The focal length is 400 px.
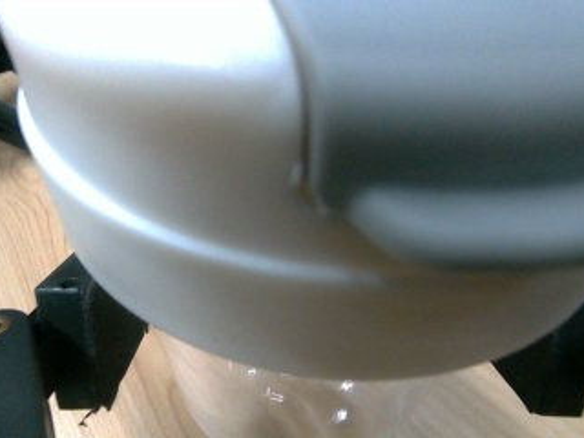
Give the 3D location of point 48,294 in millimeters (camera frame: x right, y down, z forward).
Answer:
(-42, 13, 65)

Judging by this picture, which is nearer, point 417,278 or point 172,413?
point 417,278

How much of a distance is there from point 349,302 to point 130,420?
13.3 cm

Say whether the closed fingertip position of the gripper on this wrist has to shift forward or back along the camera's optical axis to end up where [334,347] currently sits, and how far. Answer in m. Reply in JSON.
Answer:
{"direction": "back", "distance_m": 0.060}

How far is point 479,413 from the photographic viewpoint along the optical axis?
5.91 inches

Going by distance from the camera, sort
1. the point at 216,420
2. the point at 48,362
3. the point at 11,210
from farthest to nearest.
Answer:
the point at 11,210 > the point at 216,420 > the point at 48,362

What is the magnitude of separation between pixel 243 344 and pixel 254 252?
1.6cm

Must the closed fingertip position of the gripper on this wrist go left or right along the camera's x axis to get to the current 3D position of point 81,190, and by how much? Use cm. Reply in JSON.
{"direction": "left", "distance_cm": 2.6}

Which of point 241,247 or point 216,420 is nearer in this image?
point 241,247

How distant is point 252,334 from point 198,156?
2.5cm

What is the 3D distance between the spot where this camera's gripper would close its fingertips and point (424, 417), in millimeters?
85

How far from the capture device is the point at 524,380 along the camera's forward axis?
78 millimetres

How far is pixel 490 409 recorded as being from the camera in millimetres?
151

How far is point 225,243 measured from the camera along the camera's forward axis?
0.04 m

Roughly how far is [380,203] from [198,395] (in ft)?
0.40

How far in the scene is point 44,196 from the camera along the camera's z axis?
23.1 centimetres

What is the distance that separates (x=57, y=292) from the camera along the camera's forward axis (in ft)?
0.21

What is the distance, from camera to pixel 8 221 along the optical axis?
21.5 cm

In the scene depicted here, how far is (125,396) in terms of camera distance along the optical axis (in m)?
0.15

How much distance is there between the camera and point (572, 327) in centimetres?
7.0

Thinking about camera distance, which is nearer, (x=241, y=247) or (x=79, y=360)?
(x=241, y=247)

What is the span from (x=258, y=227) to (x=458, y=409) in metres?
0.14

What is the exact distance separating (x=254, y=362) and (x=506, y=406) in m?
0.14

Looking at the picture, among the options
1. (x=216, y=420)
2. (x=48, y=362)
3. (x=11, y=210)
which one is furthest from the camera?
(x=11, y=210)

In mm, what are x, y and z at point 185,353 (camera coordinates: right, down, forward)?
(-42, 52, 152)

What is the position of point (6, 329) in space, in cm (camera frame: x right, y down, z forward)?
(-4.6, 1.8, 6.0)

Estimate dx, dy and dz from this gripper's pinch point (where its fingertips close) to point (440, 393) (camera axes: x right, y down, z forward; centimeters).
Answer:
(5.6, 6.0, 4.2)
